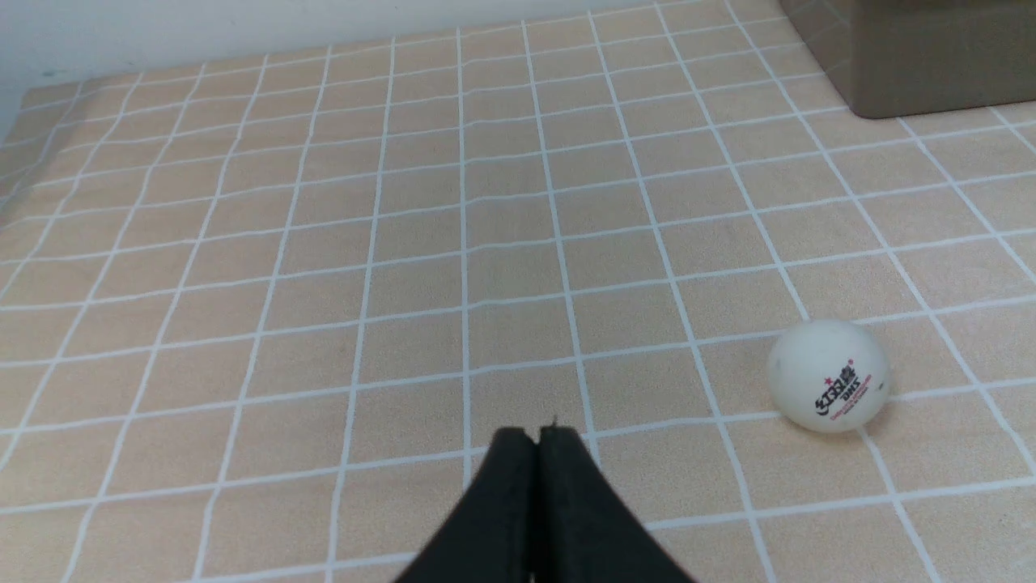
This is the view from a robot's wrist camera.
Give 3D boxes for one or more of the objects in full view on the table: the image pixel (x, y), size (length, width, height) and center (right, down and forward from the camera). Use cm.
1. white ping pong ball: [824, 376], [3.6, 3.0, 3.8], [10.6, 3.5, 25.3] cm

